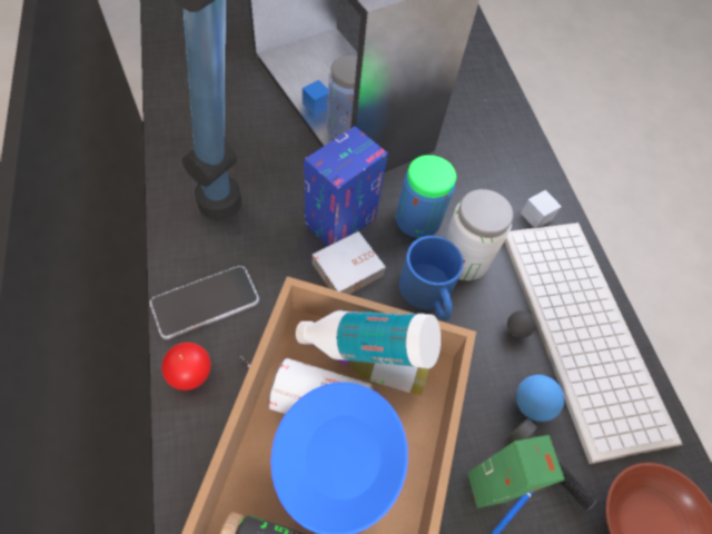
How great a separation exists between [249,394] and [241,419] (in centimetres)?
3.1

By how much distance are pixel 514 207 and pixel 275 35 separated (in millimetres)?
551

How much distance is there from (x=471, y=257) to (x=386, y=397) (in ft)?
0.751

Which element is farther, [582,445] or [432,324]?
[582,445]

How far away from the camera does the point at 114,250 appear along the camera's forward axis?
1.074 metres

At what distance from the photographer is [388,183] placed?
909 millimetres

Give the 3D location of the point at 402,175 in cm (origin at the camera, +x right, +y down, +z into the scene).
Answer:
(7.9, -15.7, 92.0)

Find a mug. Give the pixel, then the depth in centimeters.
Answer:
(432, 267), 82.7 centimeters

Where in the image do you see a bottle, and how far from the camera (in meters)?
(375, 337), 0.624 meters

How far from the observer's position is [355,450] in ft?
2.032

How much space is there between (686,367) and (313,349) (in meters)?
1.264

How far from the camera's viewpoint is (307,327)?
702 mm

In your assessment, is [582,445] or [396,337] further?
[582,445]

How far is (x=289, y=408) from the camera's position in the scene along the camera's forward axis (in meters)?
0.644

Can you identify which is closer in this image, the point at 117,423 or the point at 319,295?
the point at 319,295

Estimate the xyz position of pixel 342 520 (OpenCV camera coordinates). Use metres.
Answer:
(-0.015, 0.275, 0.583)

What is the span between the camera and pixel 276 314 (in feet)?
2.268

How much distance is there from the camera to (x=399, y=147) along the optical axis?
2.895 ft

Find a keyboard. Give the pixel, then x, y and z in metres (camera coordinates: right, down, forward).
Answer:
(590, 345), at (0.335, 0.112, 0.767)

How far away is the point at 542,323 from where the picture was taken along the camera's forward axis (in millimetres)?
782

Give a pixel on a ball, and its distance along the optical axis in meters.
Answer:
(540,397), 0.681 meters
